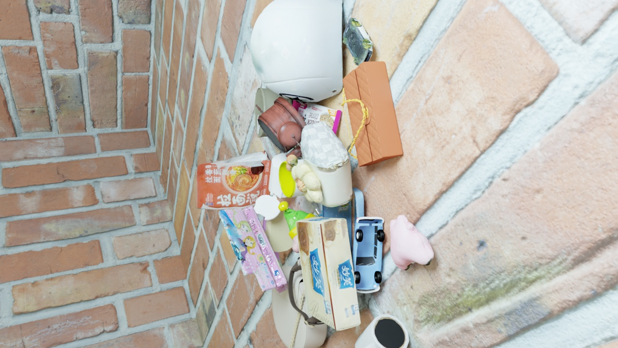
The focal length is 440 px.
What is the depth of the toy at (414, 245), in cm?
76.1
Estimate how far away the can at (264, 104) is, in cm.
115.5
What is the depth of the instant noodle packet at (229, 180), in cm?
133.1
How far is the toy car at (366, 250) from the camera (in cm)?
86.8
